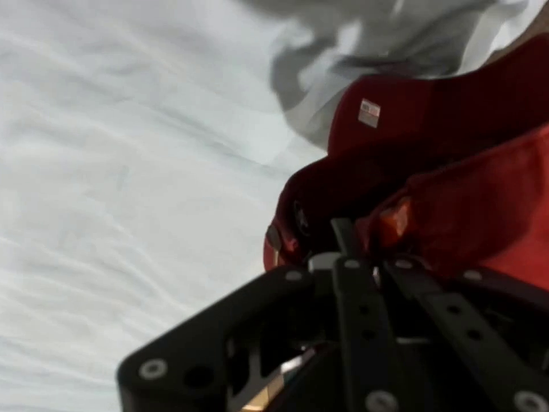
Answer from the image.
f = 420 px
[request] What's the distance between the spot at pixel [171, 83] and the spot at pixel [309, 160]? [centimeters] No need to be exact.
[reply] Roughly 14 cm.
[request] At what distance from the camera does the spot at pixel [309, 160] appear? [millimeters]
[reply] Roughly 390 mm.
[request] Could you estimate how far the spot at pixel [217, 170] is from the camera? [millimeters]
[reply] Roughly 388 mm.
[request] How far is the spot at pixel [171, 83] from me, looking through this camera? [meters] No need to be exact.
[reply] Roughly 0.32 m.
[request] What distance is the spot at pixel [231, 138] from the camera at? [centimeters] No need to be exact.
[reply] Roughly 36 cm.
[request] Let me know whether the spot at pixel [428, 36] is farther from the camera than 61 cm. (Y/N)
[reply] N.
